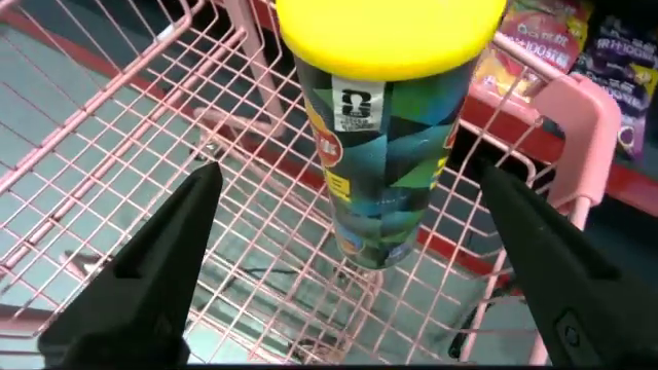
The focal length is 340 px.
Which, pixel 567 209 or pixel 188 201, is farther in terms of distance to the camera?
pixel 567 209

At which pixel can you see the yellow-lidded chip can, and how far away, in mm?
(386,154), 129 mm

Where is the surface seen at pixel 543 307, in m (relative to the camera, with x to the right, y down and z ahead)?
(0.060, 0.032, 0.091)

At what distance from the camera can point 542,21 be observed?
459 mm

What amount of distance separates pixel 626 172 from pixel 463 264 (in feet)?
1.433

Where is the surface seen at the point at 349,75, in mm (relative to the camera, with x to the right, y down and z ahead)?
(7, -33, 95)

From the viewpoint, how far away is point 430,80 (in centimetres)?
9.6

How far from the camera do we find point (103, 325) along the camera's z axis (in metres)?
0.065

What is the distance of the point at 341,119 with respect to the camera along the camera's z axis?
4.58 inches

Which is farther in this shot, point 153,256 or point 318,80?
point 318,80

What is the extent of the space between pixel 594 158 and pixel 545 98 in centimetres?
5.4

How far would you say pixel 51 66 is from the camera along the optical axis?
3.611ft

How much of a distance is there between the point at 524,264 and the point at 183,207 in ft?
0.343

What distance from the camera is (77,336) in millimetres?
63

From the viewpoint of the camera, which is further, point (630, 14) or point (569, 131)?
point (630, 14)

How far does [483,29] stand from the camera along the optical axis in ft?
0.298

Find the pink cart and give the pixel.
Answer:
(123, 134)

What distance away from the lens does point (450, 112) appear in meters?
0.116

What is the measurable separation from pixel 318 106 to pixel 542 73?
0.552ft
